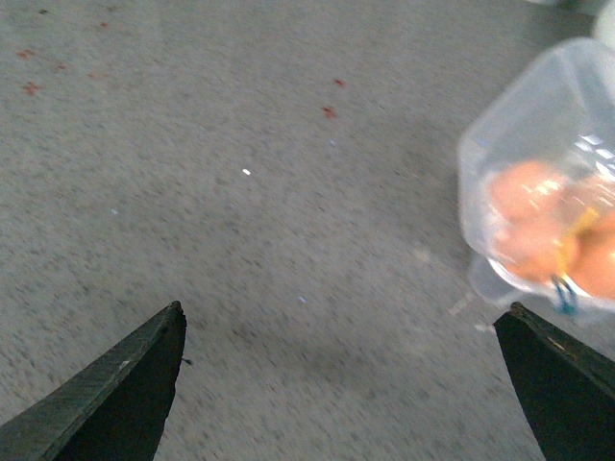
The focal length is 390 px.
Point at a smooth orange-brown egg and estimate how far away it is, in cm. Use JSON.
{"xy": [592, 273], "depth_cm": 22.5}
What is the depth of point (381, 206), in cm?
29.2
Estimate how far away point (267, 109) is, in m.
0.34
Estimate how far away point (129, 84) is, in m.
0.34
